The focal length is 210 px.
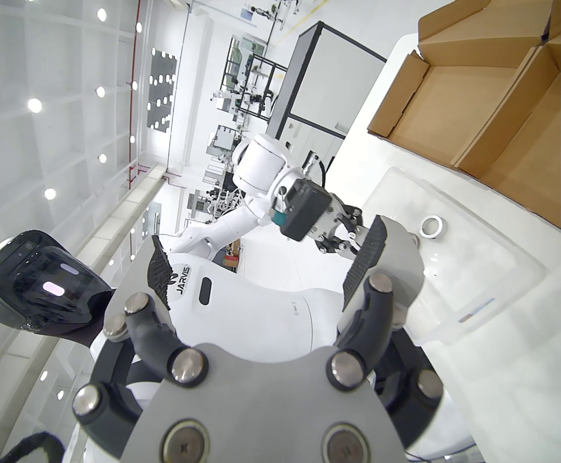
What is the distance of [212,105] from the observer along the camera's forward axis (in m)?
4.947

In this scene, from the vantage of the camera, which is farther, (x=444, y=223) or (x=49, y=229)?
(x=49, y=229)

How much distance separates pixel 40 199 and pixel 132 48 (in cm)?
367.0

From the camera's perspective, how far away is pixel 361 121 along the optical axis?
0.758 meters

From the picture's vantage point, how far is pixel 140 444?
0.141 ft

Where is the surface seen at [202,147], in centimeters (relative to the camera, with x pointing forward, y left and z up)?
(545.7, 175.3, 200.1)

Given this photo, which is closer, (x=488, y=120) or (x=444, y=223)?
(x=488, y=120)

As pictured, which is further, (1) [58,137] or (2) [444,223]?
(1) [58,137]

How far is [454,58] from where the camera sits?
41.9cm

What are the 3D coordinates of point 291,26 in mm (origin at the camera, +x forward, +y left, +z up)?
(3968, -446, 3952)

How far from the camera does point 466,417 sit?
284mm

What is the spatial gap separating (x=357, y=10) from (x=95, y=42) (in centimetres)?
438.3

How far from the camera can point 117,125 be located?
15.510ft

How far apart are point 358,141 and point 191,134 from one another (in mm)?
5481

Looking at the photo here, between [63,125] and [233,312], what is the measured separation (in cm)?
496.8

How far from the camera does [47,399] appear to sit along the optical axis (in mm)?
3463

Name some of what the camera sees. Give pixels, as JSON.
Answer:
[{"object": "clear tray", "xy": [482, 272]}]

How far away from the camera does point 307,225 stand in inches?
9.68
